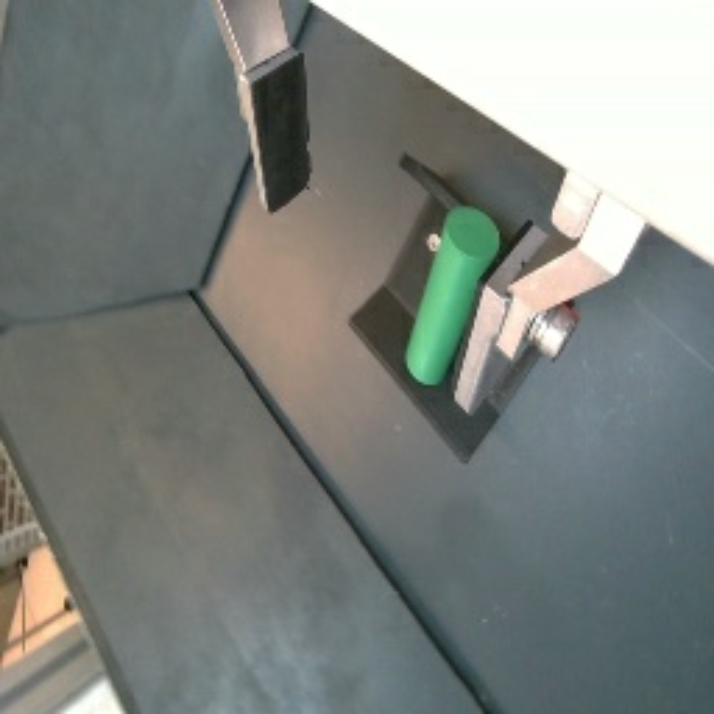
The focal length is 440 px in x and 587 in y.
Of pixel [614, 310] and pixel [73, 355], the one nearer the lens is pixel [614, 310].
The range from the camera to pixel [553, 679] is 324 mm.
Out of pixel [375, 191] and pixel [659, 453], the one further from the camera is pixel [375, 191].
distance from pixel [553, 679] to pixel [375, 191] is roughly 317 mm
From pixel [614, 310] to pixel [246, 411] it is 318 mm.
